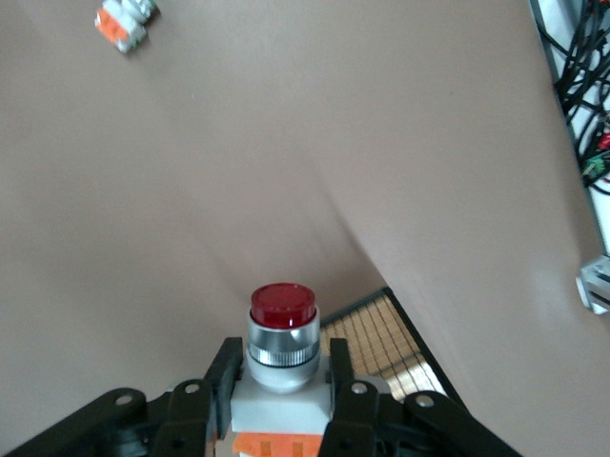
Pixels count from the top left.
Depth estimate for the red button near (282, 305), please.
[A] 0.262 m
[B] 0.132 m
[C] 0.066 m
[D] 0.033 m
[B] 0.132 m
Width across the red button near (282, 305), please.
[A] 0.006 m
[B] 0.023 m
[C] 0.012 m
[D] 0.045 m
[B] 0.023 m
